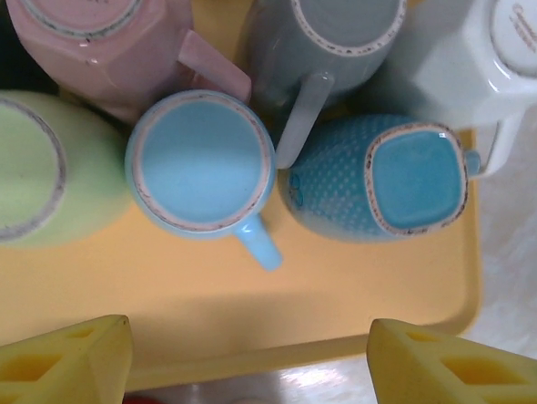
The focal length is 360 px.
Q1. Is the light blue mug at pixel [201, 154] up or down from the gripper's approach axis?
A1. up

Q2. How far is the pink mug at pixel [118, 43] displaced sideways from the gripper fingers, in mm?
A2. left by 50

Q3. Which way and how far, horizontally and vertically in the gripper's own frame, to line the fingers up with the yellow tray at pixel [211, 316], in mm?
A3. left by 27, down by 114

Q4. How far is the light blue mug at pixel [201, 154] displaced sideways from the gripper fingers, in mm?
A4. left by 20

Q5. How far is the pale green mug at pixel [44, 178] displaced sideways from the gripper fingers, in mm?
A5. left by 81

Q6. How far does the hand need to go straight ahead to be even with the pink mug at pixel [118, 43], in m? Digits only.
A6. 0.078

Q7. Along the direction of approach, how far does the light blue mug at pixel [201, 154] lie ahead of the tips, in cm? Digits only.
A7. 7.2

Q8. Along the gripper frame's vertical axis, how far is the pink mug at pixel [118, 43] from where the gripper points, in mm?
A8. up by 67

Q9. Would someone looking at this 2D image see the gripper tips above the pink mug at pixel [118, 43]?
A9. no

